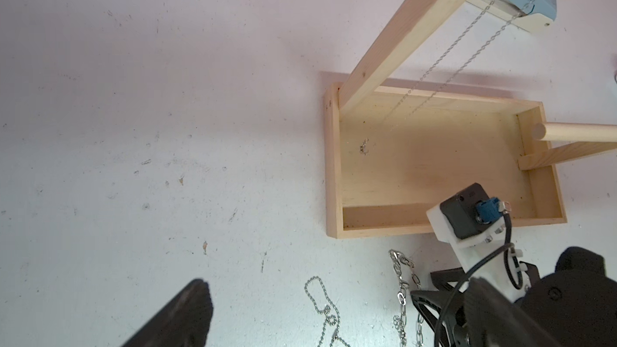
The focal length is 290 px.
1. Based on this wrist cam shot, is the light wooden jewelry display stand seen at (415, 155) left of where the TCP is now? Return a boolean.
false
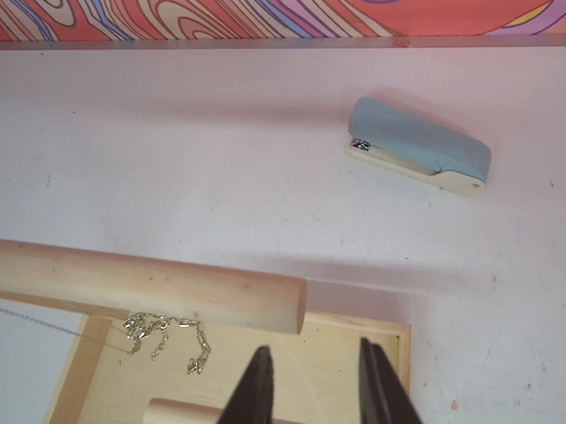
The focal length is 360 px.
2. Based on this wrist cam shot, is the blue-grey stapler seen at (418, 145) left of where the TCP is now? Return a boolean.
false
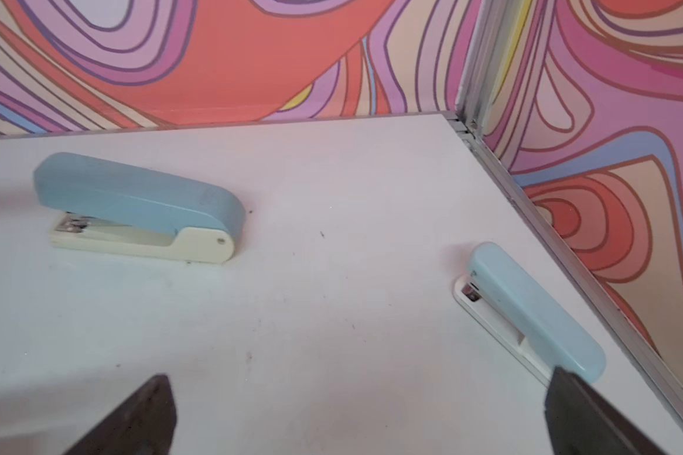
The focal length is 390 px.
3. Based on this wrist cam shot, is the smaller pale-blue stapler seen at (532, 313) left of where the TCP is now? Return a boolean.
false
